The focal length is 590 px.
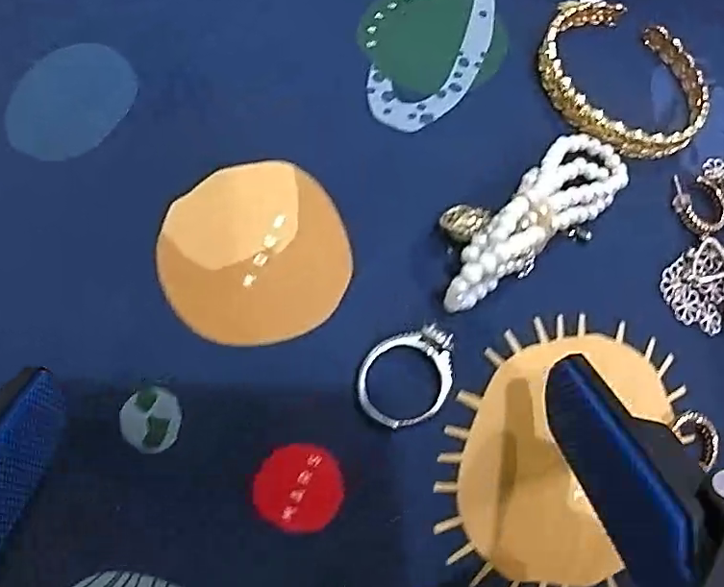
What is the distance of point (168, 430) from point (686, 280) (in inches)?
5.35

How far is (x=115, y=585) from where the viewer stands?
11.0 cm

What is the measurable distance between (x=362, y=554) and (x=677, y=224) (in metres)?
0.12

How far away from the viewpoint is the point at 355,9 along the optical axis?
166 mm

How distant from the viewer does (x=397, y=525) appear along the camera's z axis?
0.12 meters

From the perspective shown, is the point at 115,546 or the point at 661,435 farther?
the point at 115,546

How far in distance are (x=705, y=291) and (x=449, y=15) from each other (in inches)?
4.44

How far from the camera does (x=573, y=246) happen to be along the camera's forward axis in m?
0.15

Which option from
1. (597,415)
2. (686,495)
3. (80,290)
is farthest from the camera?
(80,290)

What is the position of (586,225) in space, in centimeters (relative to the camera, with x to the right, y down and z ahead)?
(6.0, -1.6, 15.0)

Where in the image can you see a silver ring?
[406, 379]

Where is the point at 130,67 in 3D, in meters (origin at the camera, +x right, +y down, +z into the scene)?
(-0.066, -0.064, 0.152)

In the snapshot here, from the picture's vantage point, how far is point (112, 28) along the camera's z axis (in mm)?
156

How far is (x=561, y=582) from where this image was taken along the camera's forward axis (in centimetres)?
12.0

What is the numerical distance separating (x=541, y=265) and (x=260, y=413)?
7.7cm

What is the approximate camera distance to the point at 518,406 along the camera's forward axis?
0.434 feet

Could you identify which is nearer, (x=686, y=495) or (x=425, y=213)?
(x=686, y=495)

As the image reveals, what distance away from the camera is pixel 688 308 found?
0.14 metres
